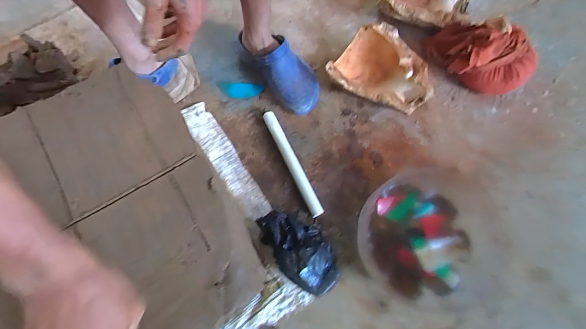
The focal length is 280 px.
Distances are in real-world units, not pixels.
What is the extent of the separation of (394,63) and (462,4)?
27.9 cm

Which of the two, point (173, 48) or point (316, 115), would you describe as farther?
point (316, 115)

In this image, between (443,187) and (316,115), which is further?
(316,115)

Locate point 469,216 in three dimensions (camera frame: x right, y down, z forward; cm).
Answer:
(35.0, 10.3, 56.3)

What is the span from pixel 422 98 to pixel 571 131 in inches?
13.16

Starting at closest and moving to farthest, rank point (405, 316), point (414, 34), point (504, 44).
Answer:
1. point (405, 316)
2. point (504, 44)
3. point (414, 34)

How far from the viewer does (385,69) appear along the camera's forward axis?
0.683 meters

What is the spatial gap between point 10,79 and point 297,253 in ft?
2.199

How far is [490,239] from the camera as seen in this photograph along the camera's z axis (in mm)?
544

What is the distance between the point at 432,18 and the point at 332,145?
424mm

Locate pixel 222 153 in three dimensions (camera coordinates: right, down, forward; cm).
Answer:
(-16.5, -2.6, 66.6)

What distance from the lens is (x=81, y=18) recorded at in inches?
30.28

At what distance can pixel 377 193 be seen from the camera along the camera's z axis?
530 millimetres

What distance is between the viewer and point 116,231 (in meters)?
0.356

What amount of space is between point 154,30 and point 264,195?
1.248ft

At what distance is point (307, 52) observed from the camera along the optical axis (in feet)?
2.457

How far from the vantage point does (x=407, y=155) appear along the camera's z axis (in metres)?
0.623

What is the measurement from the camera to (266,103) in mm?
704

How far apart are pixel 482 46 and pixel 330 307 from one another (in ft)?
2.119

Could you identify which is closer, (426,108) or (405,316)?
(405,316)

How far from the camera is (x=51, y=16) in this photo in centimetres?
81.1

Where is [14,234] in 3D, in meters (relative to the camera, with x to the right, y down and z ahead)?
(-0.211, 0.053, 0.215)

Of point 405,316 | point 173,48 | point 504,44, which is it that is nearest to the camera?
point 173,48
